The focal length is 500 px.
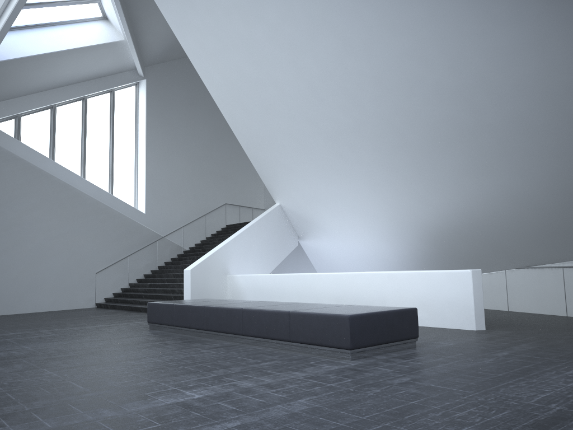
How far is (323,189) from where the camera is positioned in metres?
15.7

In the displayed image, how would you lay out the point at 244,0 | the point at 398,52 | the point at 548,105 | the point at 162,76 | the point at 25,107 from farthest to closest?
the point at 162,76 > the point at 25,107 > the point at 244,0 > the point at 398,52 > the point at 548,105

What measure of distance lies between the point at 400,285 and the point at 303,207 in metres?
7.89

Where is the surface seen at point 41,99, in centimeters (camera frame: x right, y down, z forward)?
(-857, -402, 1737)

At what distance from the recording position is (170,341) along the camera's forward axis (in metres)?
8.52

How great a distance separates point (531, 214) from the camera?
10.6 m

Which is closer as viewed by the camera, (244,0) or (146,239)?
(244,0)

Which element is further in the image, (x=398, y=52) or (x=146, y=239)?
(x=146, y=239)

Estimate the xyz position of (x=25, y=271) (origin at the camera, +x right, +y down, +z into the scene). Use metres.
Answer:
(-8.62, 1.86, 16.39)

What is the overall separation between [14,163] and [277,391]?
1502 centimetres

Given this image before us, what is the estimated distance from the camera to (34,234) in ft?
54.9

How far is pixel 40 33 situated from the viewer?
16.0 m

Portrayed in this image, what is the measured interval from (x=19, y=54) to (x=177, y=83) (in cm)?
865

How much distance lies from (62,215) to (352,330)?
47.4 feet

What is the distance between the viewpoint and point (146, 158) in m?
21.1

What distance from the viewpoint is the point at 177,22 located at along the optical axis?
13.3m

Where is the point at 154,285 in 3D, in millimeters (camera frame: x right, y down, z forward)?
(-4807, 2582, 18101)

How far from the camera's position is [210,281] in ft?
46.8

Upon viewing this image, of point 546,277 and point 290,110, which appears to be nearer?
point 546,277

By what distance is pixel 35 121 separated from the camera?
699 inches

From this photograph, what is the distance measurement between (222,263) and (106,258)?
6479mm

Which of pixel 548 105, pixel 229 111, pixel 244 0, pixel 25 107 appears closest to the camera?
pixel 548 105

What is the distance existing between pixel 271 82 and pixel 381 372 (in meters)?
9.04
